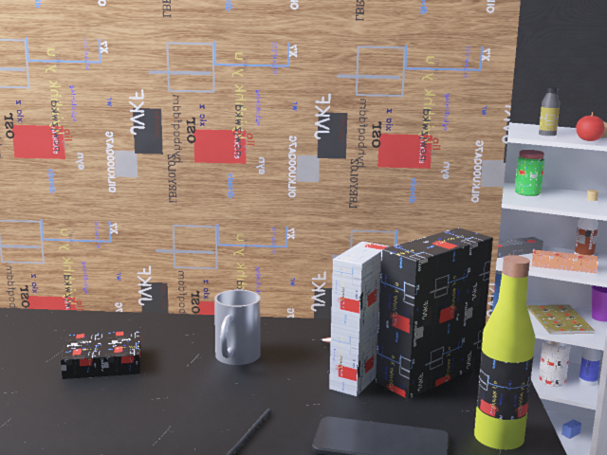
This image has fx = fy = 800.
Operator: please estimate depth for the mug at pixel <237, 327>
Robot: Roughly 114.1 centimeters.
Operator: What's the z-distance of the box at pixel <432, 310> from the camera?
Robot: Roughly 105.8 centimeters.
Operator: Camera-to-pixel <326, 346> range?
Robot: Roughly 122.3 centimeters.
